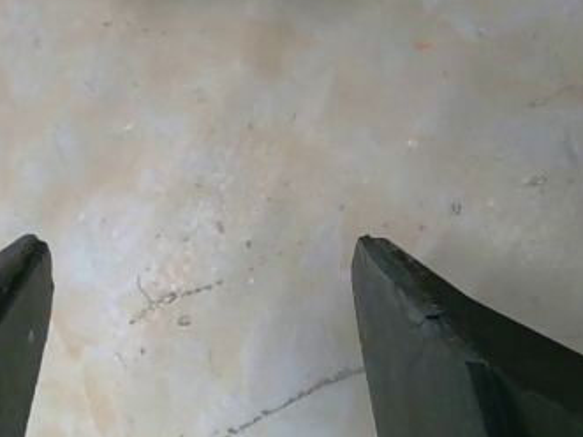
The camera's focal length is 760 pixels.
Input: Which one is more in the foreground, the point at column 448, row 436 or the point at column 235, row 388?
Output: That would be the point at column 448, row 436.
Input: Find the depth of the point at column 282, row 214. Roughly is fine.
Output: 195 millimetres or so.
Input: How far back from the lens is the point at column 16, row 395? Roughly is fine.
Output: That's 123 millimetres.
Input: Camera-to-point at column 404, row 307 range? Roughly is fine.
Output: Estimated at 115 millimetres.
Input: Tell me the distance from the camera to the point at column 509, row 32. Roughly is fine.
Output: About 173 millimetres.
Input: What's the depth of the point at column 490, row 418 in this frame? Roughly is fine.
Output: The point at column 490, row 418 sits about 82 millimetres away.
Input: Next, the distance between the point at column 282, row 214 and the point at column 448, row 436. Roughly is fine.
Output: About 104 millimetres apart.
